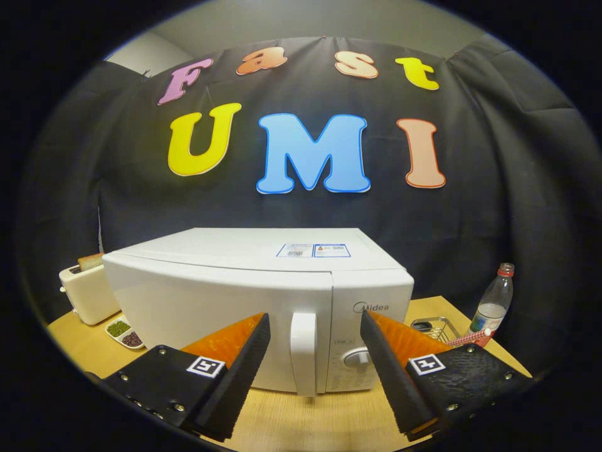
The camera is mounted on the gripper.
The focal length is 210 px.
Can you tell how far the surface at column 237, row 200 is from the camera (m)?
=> 0.630 m
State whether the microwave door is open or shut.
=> Shut
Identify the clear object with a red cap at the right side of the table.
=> It is a plastic bottle.
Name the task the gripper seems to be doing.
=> Opening the microwave door
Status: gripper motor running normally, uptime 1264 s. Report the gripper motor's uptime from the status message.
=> 1264 s
